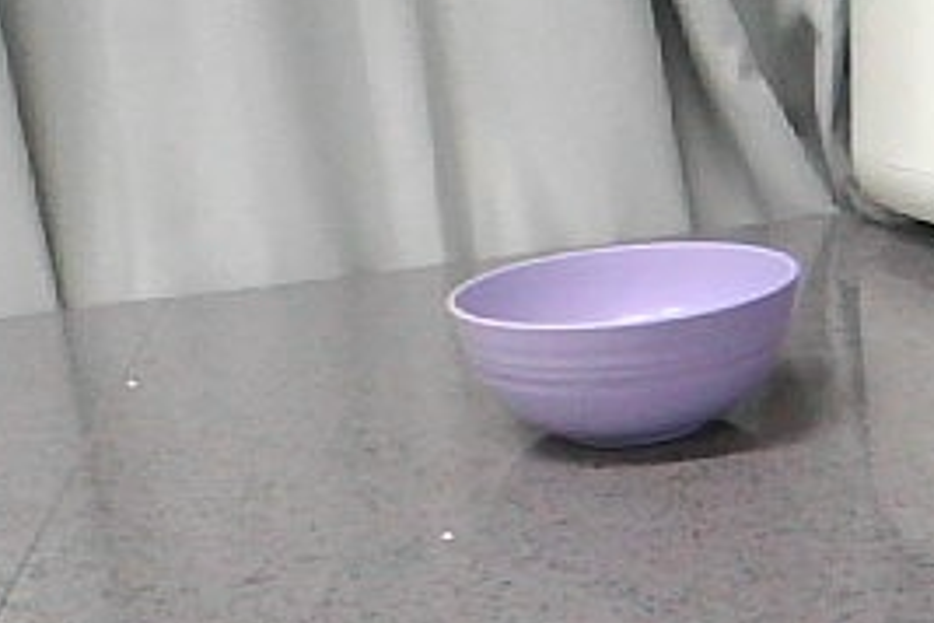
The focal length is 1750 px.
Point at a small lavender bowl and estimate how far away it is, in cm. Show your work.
Location: (613, 348)
Edge pixels: (475, 366), (790, 321)
Size in pixels = √((790 − 475)² + (366 − 321)²) = 318 px
Actual size ≈ 11.6 cm
Depth = focal length × actual size / size in pixels = 1750 × 11.6 / 318 = 63.8 cm
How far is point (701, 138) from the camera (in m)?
1.056
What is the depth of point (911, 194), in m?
0.918
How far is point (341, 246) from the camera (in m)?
1.056
